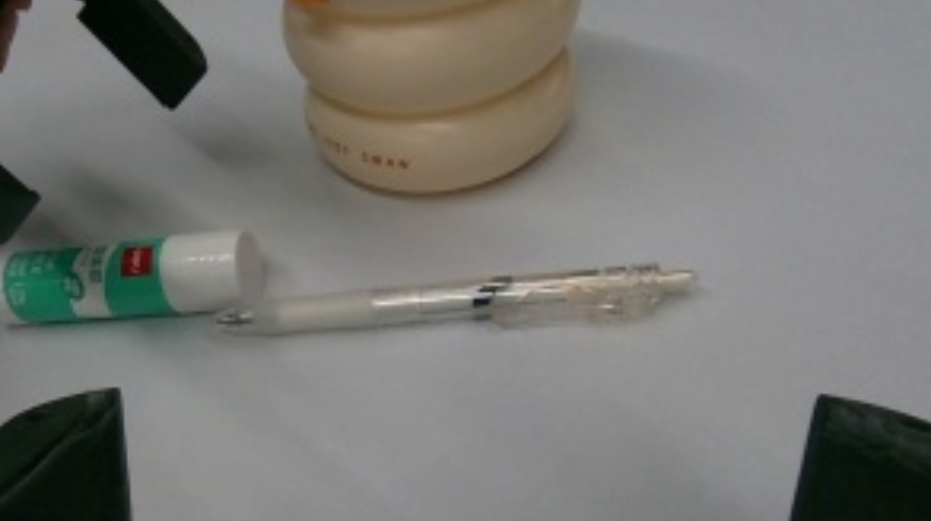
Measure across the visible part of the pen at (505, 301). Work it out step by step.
Actual size ~ 14.4 cm
Endpoints: (217, 326), (689, 286)
Size in pixels = sqrt((689 - 217)**2 + (326 - 286)**2) = 474 px
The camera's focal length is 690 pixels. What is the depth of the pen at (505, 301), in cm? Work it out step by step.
Depth = focal length * actual size / size in pixels = 690 * 14.4 / 474 = 21.0 cm
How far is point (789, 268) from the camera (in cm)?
20.1
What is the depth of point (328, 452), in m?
0.189
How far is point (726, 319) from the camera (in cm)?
19.4
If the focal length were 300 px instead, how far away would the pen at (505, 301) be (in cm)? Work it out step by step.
Depth = focal length * actual size / size in pixels = 300 * 14.4 / 474 = 9.1 cm
